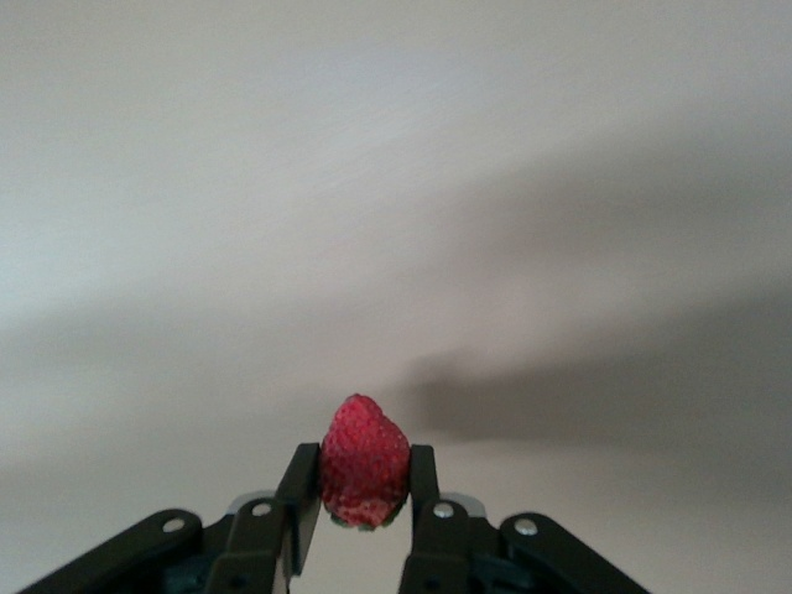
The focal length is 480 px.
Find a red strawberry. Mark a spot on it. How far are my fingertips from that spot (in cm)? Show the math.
Where the fingertips would meet: pixel (367, 473), depth: about 16.4 cm
Red strawberry: pixel (364, 463), depth: about 14.3 cm
Forward = object depth - fingertip depth = 14.3 - 16.4 = -2.1 cm
Right of the fingertips: about 0.0 cm
Down from the fingertips: about -1.1 cm
Straight-line distance = sqrt(forward^2 + right^2 + down^2) = sqrt((-2.1)^2 + 0.0^2 + (-1.1)^2) = 2.4 cm
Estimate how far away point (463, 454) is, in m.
0.201
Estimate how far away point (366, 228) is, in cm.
18.4
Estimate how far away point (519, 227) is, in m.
0.172
